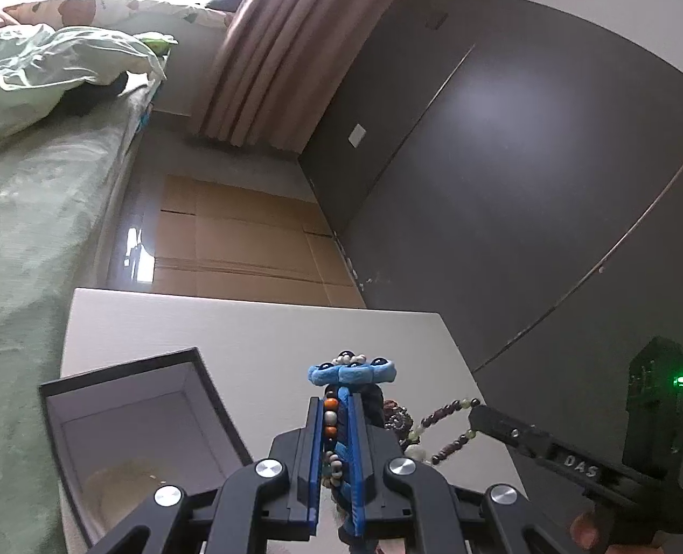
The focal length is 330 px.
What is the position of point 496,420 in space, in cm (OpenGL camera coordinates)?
(10.3, -9.2, -18.6)

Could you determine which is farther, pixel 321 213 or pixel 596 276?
pixel 321 213

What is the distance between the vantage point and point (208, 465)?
185 millimetres

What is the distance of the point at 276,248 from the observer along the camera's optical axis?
113.6 cm

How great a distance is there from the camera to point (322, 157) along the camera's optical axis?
1.53 m

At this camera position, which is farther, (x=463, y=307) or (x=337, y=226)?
(x=337, y=226)

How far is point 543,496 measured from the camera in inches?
21.01

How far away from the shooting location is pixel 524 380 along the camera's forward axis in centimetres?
64.7

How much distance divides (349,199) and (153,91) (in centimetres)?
85.1

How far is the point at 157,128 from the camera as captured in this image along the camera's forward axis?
132.2cm

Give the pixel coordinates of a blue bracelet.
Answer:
[351,370]

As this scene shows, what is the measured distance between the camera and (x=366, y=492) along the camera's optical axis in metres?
0.07

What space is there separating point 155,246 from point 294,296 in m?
0.46

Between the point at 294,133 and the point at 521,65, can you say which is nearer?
the point at 521,65

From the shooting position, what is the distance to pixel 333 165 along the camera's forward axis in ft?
4.75

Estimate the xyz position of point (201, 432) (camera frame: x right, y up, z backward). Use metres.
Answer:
(-0.099, -0.107, -0.199)

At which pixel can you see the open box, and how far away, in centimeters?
[131,424], 17.3 centimeters

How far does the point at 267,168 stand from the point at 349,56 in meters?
0.69

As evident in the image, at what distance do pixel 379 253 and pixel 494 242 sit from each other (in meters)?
0.44
